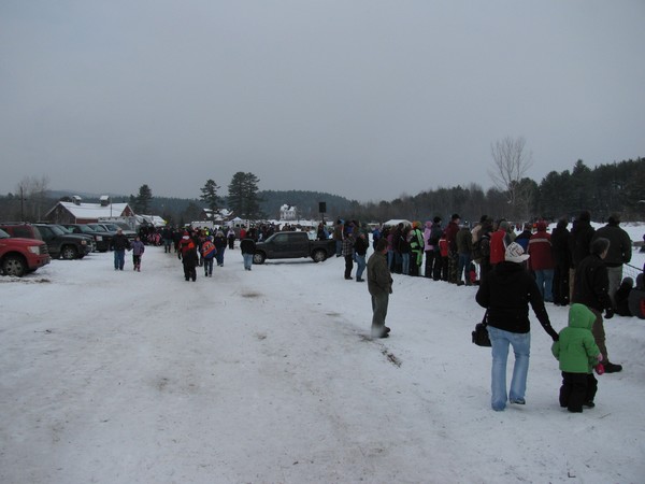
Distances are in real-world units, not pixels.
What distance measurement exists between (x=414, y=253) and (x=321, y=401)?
39.2 feet

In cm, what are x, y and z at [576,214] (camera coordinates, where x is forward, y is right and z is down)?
(988, 484, -52)

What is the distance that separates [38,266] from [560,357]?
731 inches

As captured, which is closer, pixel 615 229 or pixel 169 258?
pixel 615 229

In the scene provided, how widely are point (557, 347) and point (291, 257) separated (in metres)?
21.7

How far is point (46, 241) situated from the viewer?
26531mm

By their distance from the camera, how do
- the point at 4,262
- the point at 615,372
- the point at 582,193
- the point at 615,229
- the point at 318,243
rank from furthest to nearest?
the point at 582,193, the point at 318,243, the point at 4,262, the point at 615,229, the point at 615,372

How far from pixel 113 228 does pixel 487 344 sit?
1632 inches

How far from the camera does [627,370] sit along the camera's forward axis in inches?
290

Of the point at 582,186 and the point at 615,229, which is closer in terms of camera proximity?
the point at 615,229

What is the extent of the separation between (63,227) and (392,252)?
23.1 m

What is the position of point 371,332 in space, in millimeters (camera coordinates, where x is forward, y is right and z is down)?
(10086, 951, 1767)

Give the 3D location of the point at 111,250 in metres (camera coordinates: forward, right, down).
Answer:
(35.97, -14.65, 0.56)

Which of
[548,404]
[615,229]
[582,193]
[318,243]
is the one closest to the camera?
[548,404]

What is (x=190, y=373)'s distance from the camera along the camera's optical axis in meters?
7.30

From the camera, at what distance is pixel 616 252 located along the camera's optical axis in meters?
8.88

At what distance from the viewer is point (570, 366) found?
5617mm

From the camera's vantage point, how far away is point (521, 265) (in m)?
5.84

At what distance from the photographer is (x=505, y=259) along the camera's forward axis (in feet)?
19.4

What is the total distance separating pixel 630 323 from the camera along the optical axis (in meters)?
8.61

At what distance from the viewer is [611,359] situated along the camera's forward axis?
25.6ft

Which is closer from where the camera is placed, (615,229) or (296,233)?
(615,229)

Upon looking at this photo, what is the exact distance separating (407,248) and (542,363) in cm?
980
